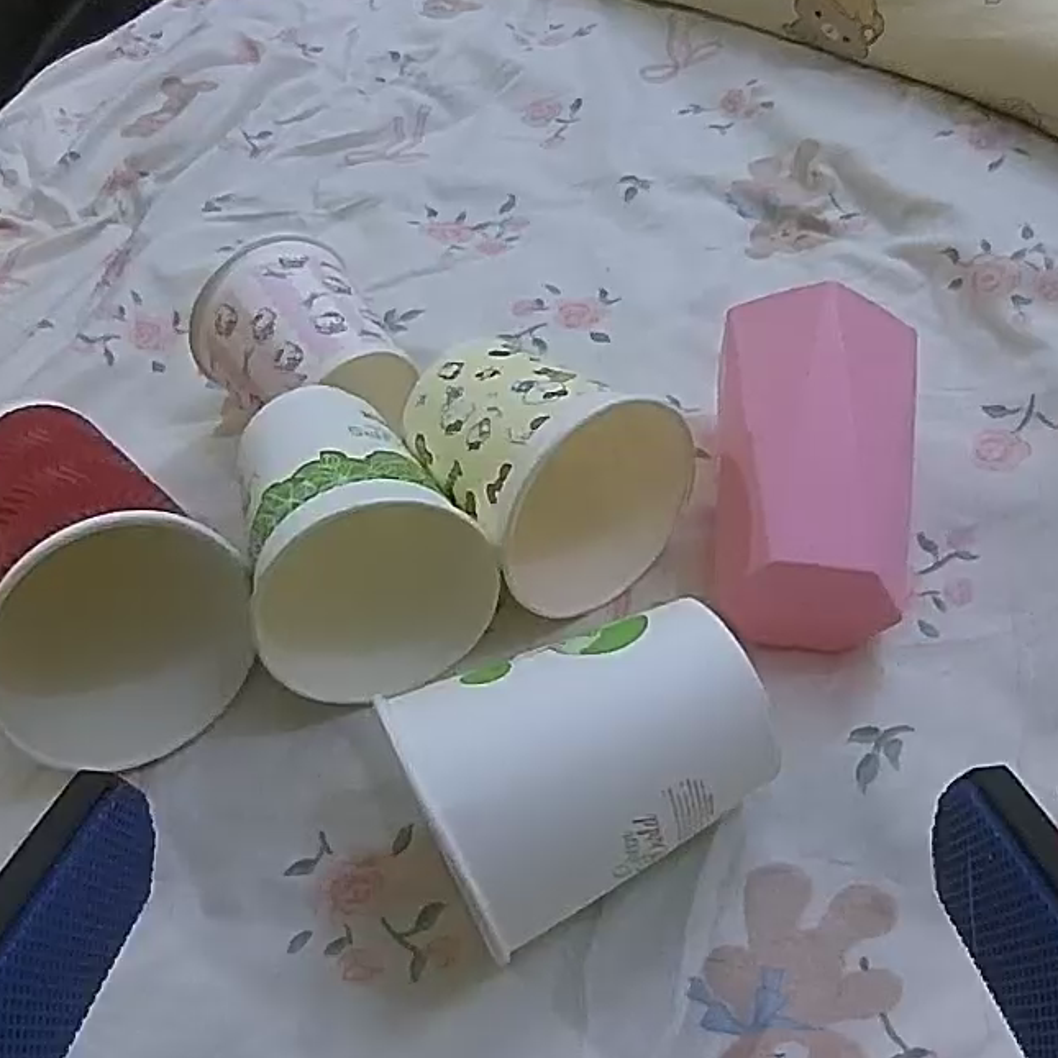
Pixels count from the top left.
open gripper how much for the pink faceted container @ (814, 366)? I'd put it at 5.6 cm.
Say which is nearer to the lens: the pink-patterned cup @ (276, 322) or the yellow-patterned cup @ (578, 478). The nearer one is the yellow-patterned cup.
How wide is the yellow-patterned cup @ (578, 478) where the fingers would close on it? I'd say 5.8 cm.
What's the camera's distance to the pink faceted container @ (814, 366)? Looks like 28.5 cm.
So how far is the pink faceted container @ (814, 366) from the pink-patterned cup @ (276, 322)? About 17.8 cm, straight-line.
